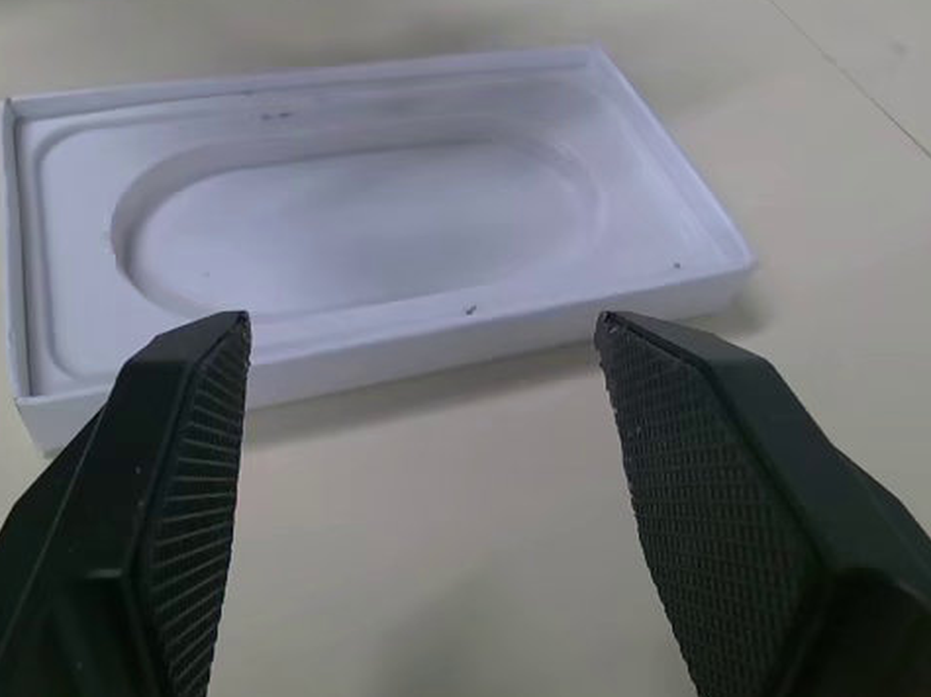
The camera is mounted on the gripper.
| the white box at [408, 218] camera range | 21.3 cm |
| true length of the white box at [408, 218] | 18.1 cm |
